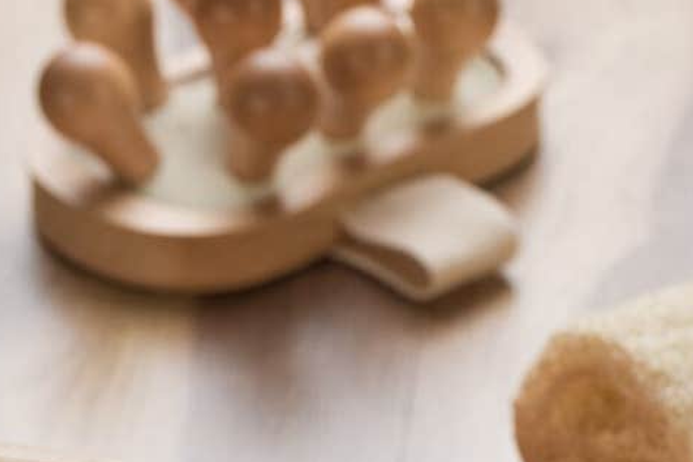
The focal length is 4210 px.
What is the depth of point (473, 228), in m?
1.153
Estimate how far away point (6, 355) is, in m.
1.120
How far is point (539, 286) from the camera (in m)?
1.160
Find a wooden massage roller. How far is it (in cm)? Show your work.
Position in the image: (293, 104)
Edge pixels: (32, 162), (534, 52)
Size in the image = √((534 - 32)² + (162 - 52)²) = 514 px
True size ≈ 14.1 cm
Distance from the camera = focal length · true size / size in the image = 4210 · 14.1 / 514 = 115.5 cm
